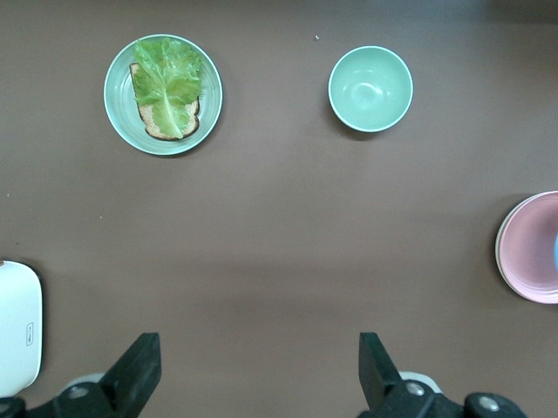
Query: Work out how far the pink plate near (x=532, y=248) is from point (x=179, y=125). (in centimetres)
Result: 64.8 cm.
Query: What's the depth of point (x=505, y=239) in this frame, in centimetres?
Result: 58.4 cm.
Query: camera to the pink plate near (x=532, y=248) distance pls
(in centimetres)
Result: 59.2 cm.
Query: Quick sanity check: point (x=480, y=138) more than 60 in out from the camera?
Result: No.
